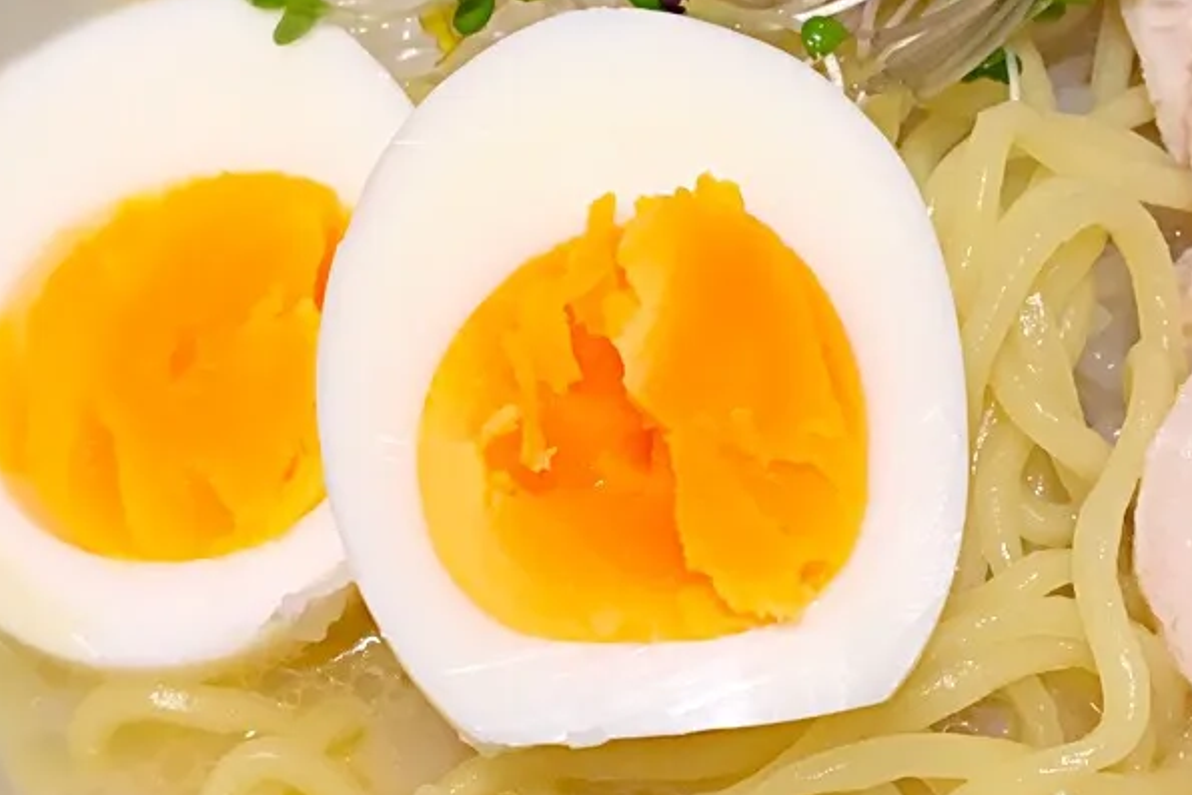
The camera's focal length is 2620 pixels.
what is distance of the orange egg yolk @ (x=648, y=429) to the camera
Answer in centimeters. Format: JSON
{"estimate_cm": 18.3}
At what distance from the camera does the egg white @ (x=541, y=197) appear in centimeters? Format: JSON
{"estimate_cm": 18.9}
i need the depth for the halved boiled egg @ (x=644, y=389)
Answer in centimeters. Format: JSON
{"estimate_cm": 18.1}
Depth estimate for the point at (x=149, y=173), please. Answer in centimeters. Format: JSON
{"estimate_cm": 19.7}
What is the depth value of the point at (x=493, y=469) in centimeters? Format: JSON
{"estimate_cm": 18.4}
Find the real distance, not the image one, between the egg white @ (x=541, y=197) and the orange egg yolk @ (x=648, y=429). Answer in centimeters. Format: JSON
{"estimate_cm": 2.0}
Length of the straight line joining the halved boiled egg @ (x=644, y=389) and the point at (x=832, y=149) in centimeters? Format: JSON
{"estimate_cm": 2.4}
